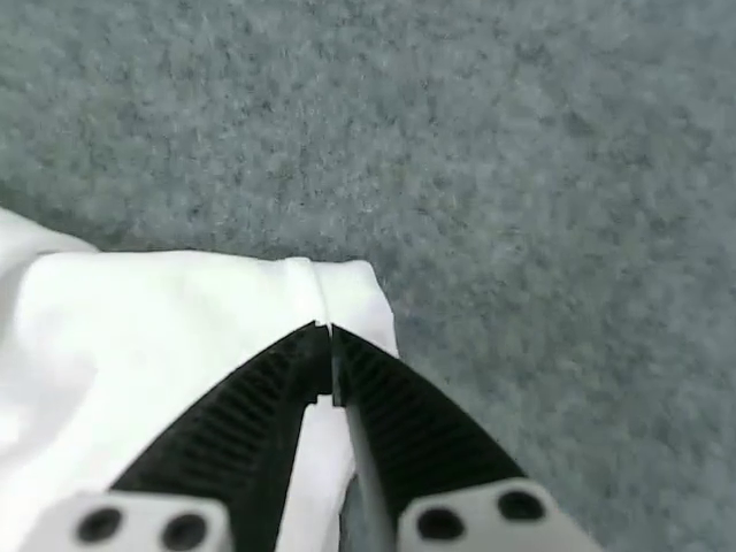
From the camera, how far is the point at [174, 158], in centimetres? Estimated at 18.5 cm.
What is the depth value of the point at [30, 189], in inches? 7.0 in or so.
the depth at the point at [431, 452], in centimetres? It's about 9.1 cm away.
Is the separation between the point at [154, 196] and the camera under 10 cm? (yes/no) No
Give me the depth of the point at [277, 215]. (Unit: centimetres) It's 19.0 cm away.
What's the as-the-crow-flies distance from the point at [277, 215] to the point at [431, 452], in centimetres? approx 11.9 cm
